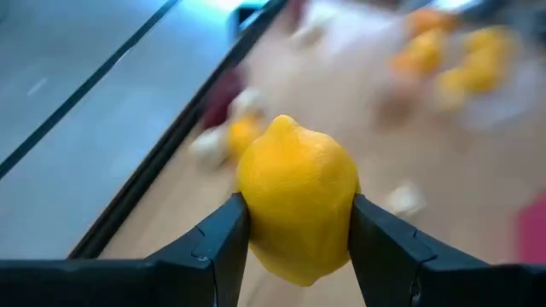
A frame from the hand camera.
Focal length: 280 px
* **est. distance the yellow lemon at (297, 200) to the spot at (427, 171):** 348 millimeters
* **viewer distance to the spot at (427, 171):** 373 millimeters
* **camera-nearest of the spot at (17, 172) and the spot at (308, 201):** the spot at (308, 201)
